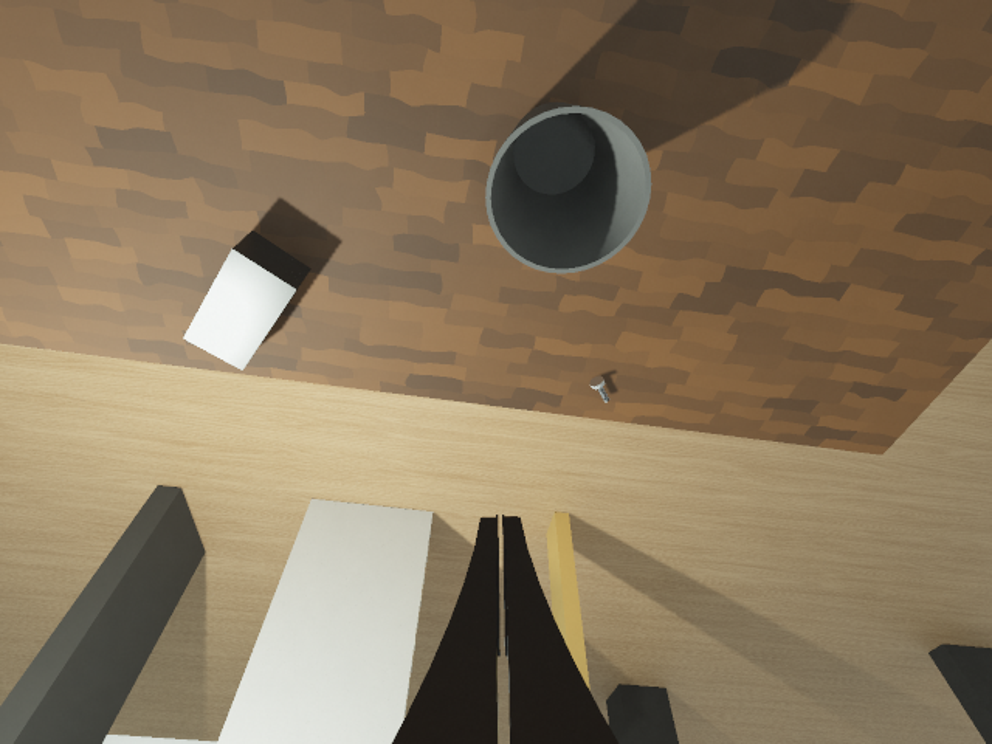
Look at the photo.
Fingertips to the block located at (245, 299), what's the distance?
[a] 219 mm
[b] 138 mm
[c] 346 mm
[c]
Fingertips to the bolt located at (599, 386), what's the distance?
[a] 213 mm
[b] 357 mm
[b]
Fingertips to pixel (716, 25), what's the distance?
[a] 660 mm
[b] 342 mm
[b]
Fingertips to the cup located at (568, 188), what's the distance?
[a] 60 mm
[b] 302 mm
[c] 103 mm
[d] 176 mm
[b]
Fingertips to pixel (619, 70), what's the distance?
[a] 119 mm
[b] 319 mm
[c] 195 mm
[b]
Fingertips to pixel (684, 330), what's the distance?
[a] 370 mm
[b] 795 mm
[a]
